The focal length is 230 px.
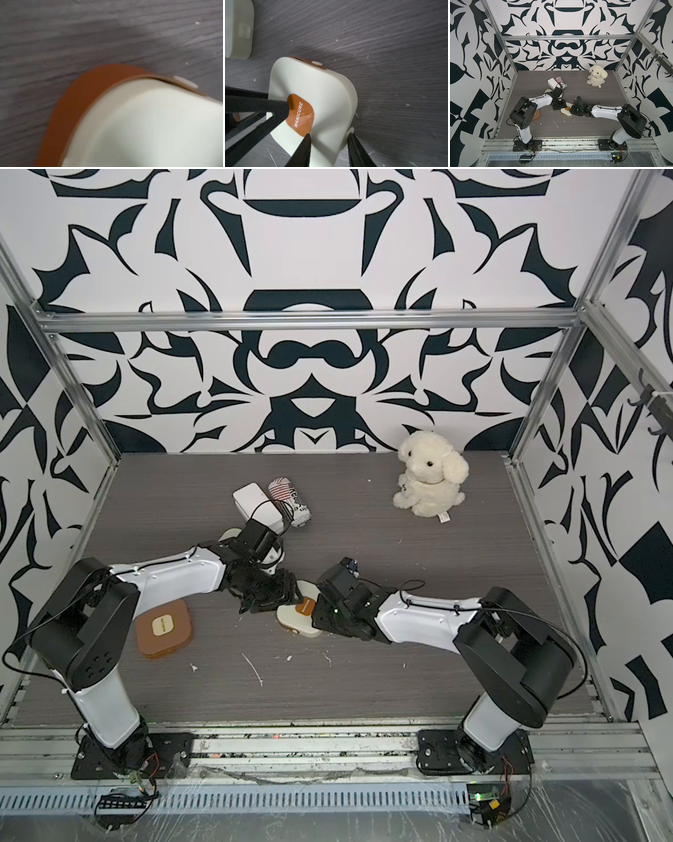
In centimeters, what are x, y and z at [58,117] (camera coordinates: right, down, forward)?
(-2.0, 1.2, 8.4)

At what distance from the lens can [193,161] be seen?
10.2cm

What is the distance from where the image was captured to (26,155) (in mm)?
88

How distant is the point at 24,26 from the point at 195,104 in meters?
0.066

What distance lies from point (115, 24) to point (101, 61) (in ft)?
0.047

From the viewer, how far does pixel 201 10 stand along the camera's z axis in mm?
118

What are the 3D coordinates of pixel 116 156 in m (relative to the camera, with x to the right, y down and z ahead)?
(0.001, 0.023, 0.077)

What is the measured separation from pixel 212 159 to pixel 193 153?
0.016 metres

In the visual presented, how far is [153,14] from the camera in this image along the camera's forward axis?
10.2 cm

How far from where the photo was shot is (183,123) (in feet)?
0.295

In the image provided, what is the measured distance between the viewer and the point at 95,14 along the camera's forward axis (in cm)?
8.6

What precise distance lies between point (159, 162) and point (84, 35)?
52mm

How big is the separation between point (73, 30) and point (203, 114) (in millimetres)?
58

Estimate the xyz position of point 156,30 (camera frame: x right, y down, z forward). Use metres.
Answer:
(0.019, -0.022, 0.106)

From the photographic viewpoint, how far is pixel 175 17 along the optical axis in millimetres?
110

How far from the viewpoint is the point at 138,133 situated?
0.260 ft

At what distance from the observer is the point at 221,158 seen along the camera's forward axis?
0.114 metres
